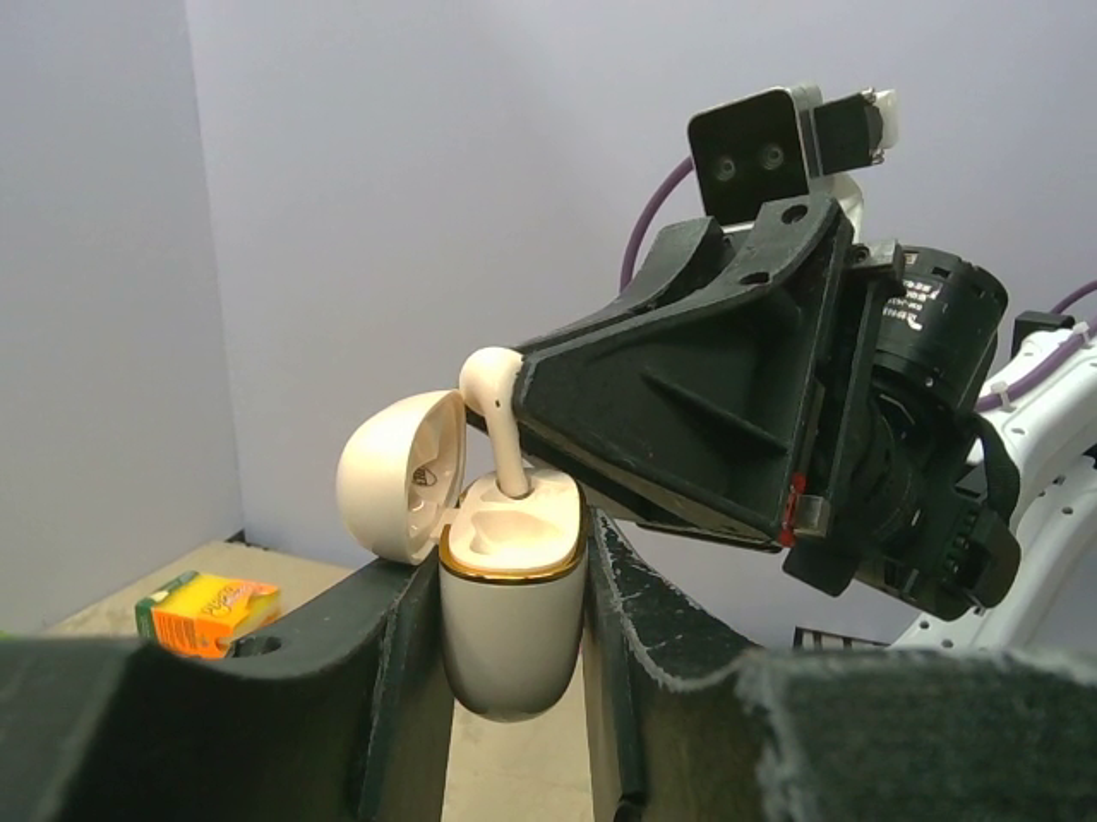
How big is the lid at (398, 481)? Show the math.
Real size ≈ 2.7 cm
Edges: (388, 558), (411, 397)
Apparent size = √((411 - 388)² + (558 - 397)²) = 163 px
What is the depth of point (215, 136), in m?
0.786
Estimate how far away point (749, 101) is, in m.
0.220
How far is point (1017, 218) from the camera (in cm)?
56.4
